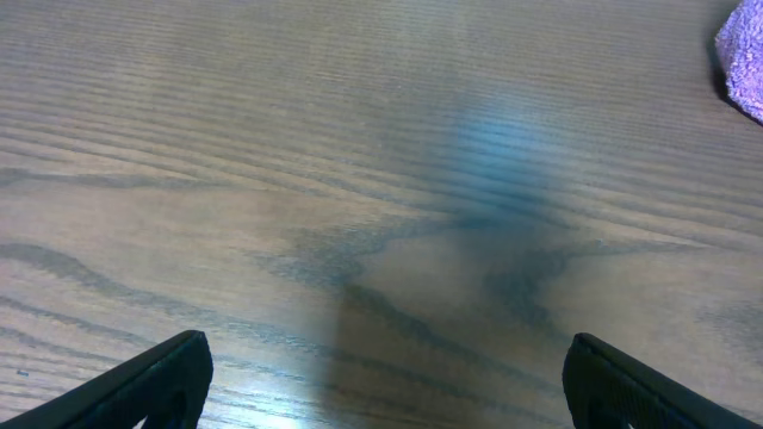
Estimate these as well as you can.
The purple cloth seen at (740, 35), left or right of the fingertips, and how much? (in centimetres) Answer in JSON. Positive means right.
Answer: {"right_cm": 22.1}
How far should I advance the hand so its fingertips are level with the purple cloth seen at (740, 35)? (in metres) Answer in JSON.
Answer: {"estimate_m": 0.193}
